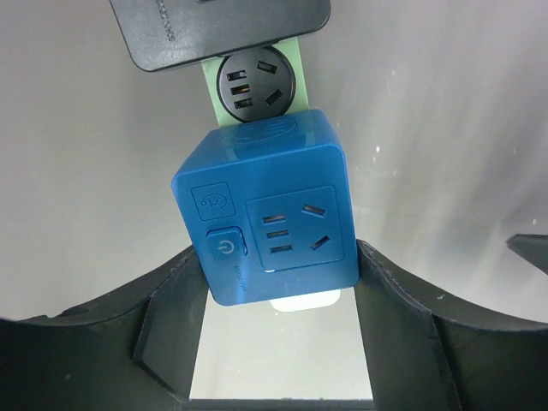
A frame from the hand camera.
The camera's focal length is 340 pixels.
What's the range from the camera to pixel [419, 29]? Reply in plain English. -> The image puts pixel [419, 29] at a depth of 18.9 centimeters.
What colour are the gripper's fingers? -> The gripper's fingers are black.
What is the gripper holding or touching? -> The gripper has a blue cube-shaped power socket between its fingers.
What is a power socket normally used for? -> It is normally used to plug in electrical devices so they get power.
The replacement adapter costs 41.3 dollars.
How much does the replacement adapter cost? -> The replacement adapter costs 41.3 dollars.
